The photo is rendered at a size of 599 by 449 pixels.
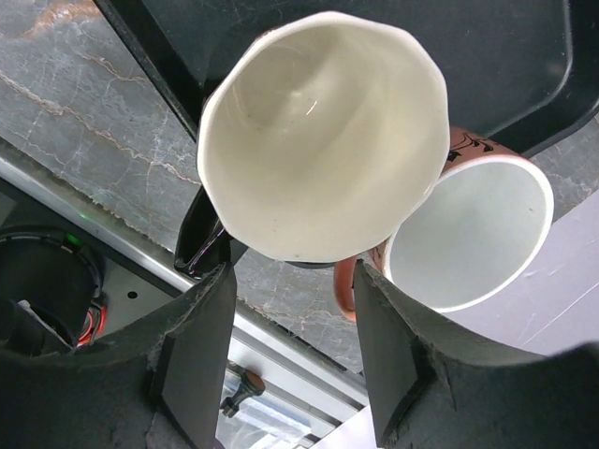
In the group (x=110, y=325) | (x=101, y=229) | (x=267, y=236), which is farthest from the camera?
(x=110, y=325)

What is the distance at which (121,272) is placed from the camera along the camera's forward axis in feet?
0.842

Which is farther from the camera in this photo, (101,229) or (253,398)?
(253,398)

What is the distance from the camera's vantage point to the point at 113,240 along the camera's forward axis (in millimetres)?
251

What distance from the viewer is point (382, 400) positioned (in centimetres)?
10.0

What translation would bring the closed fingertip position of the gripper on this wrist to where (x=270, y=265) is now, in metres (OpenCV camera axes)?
(-0.019, 0.012, 0.139)

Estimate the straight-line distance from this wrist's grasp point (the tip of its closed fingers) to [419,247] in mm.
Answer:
97

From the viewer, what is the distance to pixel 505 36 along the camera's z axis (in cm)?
24.1

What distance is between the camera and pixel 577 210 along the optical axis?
0.336 m

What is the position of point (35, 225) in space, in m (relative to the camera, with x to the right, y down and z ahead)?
(-0.148, 0.001, 0.225)

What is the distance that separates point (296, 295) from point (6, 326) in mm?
197

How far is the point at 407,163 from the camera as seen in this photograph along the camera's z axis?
14.6 centimetres

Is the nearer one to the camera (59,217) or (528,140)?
(59,217)

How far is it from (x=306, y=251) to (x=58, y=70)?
15.4 centimetres

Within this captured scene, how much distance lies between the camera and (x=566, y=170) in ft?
1.007

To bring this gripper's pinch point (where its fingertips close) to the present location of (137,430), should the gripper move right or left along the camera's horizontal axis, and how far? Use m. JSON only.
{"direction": "left", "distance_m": 0.023}

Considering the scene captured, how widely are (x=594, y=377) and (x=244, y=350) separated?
312 mm

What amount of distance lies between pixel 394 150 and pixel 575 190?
9.74 inches

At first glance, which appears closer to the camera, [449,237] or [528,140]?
[449,237]

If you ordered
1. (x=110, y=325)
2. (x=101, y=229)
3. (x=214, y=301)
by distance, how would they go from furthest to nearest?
(x=110, y=325) → (x=101, y=229) → (x=214, y=301)

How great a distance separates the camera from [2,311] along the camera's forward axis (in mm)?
147

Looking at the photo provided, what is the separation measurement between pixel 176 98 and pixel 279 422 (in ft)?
1.030

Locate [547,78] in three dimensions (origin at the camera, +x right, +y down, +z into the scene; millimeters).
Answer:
(161, -95, 262)

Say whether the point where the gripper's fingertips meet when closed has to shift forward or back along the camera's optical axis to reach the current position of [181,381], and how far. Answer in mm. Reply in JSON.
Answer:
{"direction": "back", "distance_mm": 72}

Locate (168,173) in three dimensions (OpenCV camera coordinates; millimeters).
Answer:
(-77, -30, 237)

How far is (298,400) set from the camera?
376 mm

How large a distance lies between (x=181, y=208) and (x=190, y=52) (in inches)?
3.59
